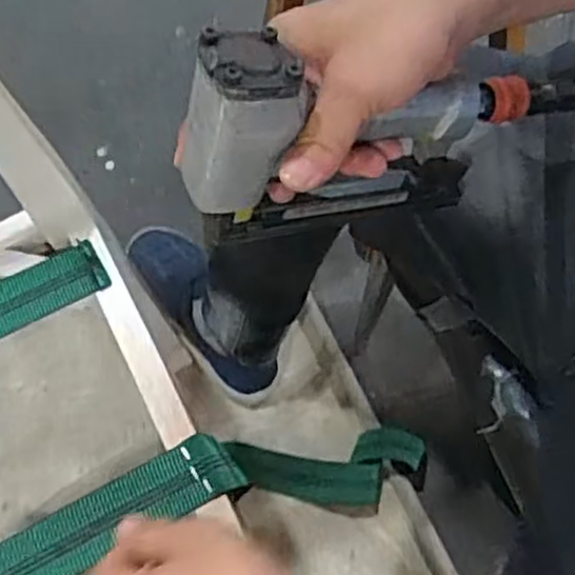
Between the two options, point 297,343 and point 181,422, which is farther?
point 297,343

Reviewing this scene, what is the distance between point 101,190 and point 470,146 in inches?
29.23

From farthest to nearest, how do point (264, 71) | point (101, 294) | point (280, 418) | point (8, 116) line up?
1. point (280, 418)
2. point (101, 294)
3. point (8, 116)
4. point (264, 71)

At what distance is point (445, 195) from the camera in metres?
0.499

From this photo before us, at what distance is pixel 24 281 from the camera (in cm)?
62.5

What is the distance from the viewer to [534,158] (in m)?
0.507

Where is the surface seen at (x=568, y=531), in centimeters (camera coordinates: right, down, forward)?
(17.7, 15.3, 48.4)

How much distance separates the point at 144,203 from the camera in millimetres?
1171

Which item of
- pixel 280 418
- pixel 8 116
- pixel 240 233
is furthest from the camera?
pixel 280 418

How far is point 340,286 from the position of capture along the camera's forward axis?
1.062 metres

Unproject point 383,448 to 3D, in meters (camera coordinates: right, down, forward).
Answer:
(0.117, 0.192, 0.938)

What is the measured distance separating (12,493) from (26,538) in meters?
0.471

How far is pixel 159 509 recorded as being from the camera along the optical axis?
1.835ft

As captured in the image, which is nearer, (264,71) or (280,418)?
(264,71)

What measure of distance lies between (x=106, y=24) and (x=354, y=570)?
98.0 cm

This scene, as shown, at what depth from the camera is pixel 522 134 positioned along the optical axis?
0.509 metres

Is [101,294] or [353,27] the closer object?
[353,27]

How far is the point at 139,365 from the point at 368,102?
313mm

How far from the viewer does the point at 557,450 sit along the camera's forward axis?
1.638ft

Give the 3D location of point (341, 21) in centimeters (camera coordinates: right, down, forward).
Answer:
(2.7, -13.2, 37.1)

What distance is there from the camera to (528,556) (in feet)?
1.594

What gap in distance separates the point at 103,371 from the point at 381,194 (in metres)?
0.661

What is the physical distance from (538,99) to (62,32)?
1077mm
